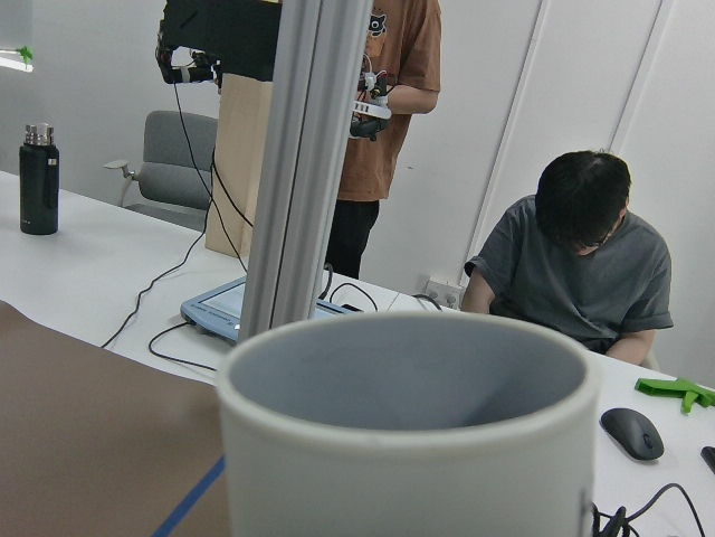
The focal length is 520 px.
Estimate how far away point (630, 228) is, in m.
1.337
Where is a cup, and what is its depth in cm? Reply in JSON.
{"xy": [416, 424], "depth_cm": 15.7}
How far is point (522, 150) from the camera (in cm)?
218.5
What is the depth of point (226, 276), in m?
1.084
